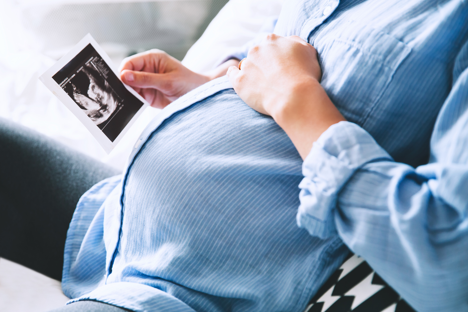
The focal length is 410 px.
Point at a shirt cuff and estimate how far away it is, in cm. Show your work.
Position in the image: (333, 173)
Endpoints: (304, 228), (357, 125)
Apparent size = sqrt((357 - 304)^2 + (228 - 125)^2) = 116 px
Physical size: about 13.0 cm
Depth = focal length * physical size / apparent size = 410 * 13.0 / 116 = 45.9 cm
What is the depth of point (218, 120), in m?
0.585
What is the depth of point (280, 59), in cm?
56.9
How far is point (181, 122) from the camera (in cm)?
61.2
